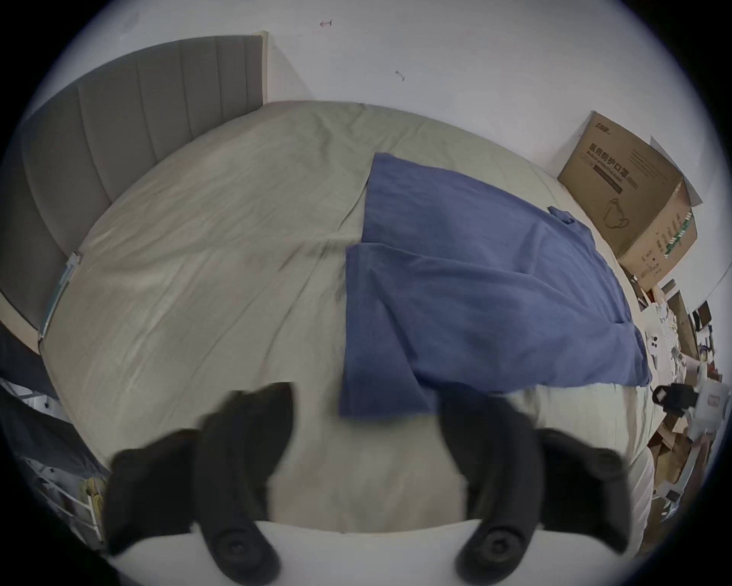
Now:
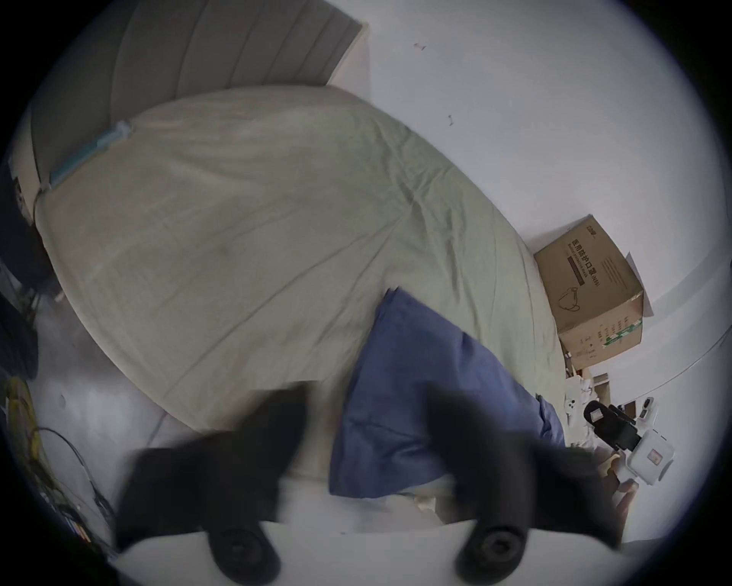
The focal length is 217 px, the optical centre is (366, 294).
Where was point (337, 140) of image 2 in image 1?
[262, 156]
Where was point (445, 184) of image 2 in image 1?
[419, 140]
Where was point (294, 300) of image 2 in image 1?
[202, 392]
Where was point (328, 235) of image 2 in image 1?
[237, 285]
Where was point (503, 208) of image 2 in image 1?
[503, 141]
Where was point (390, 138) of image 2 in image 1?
[337, 122]
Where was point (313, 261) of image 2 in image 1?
[219, 332]
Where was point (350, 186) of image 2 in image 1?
[273, 201]
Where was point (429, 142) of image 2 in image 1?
[391, 107]
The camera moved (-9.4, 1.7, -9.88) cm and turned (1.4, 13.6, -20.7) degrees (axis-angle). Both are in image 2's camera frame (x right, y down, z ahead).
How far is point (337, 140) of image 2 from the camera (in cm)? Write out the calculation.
In image 1: (262, 156)
Lens distortion: too large to triangulate
Depth ≈ 36.9 cm
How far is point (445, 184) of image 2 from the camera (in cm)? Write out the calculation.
In image 1: (419, 140)
Lens distortion: too large to triangulate
Depth ≈ 58.3 cm
